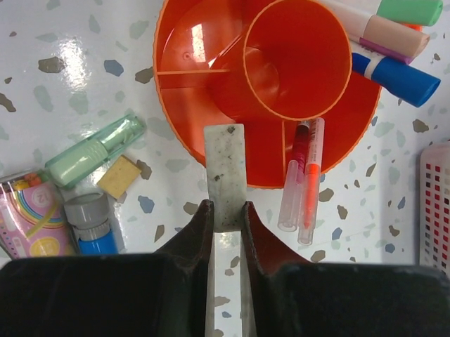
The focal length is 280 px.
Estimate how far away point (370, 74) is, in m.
0.16
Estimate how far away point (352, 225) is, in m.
0.32
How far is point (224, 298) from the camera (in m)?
0.29
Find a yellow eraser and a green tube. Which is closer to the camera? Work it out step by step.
Yellow eraser: pixel (124, 171), depth: about 23.3 cm
Green tube: pixel (416, 12), depth: about 14.9 cm
Depths: 14.9 < 23.3
Closer: green tube
